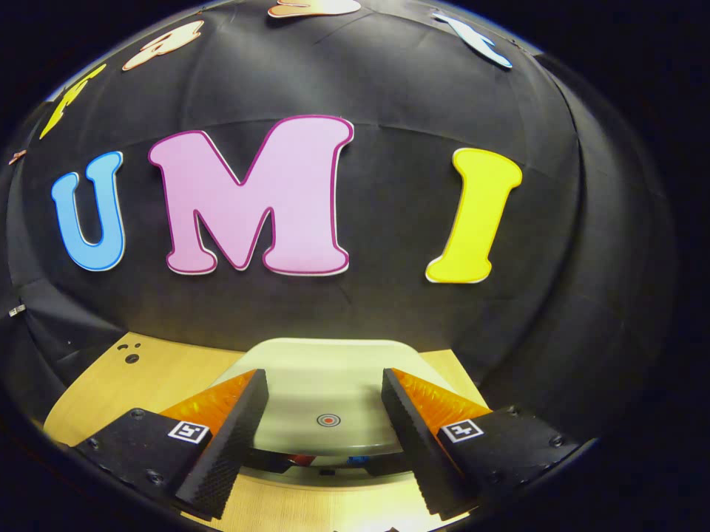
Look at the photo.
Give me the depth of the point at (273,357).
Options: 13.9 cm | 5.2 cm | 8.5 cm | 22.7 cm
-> 22.7 cm
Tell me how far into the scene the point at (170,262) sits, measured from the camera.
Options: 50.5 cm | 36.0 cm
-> 36.0 cm
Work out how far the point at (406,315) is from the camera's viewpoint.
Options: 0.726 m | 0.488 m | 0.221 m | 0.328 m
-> 0.488 m
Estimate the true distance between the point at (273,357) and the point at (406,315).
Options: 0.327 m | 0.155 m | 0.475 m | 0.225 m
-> 0.327 m
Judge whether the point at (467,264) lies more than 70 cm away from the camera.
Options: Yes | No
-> No
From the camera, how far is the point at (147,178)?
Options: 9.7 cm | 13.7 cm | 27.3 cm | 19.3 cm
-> 27.3 cm
